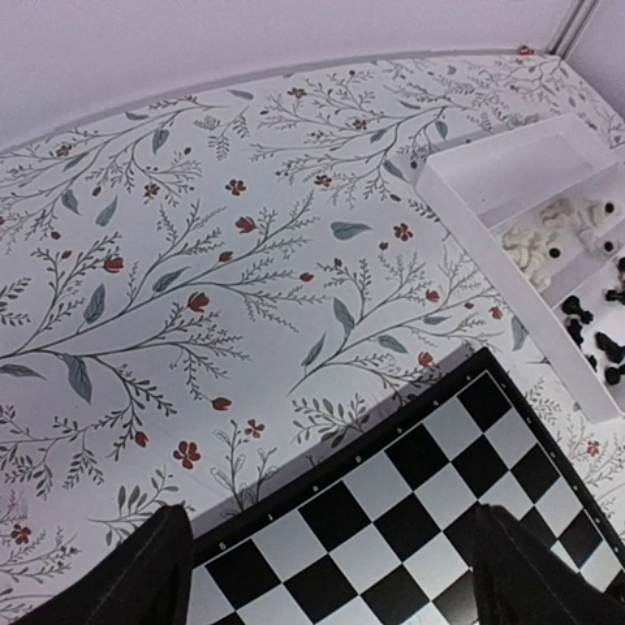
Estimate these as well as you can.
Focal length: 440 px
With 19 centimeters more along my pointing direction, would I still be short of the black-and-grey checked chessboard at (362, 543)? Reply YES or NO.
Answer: NO
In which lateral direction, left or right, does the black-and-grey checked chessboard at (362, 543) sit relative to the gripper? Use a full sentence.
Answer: Relative to the end effector, the black-and-grey checked chessboard at (362, 543) falls on the right.
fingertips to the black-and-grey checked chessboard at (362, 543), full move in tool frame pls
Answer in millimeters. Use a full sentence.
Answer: Go 18 millimeters to the right, 136 millimeters down and 88 millimeters forward.
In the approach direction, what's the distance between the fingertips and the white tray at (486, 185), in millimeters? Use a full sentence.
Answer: Projected onto the approach axis, the distance from the fingertips to the white tray at (486, 185) comes to 348 millimeters.
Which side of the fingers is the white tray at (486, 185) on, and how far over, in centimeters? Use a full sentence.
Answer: The left/right displacement of the white tray at (486, 185) relative to the tool tip is 14.7 centimeters to the right.
